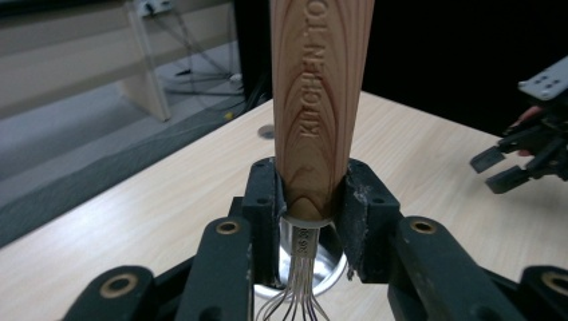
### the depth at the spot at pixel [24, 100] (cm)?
123.1 cm, roughly.

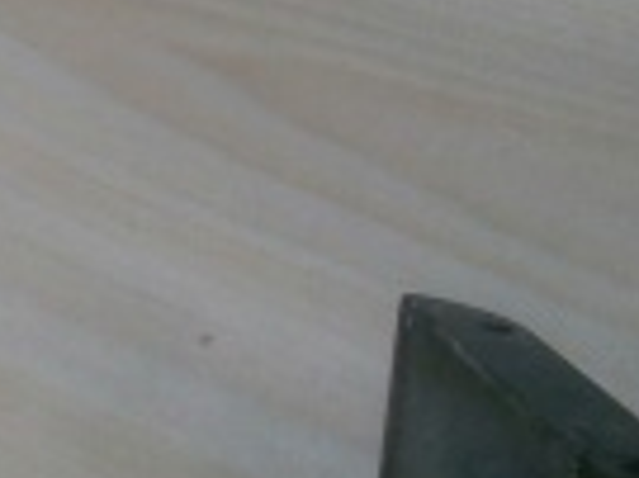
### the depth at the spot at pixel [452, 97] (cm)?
17.3 cm, roughly.

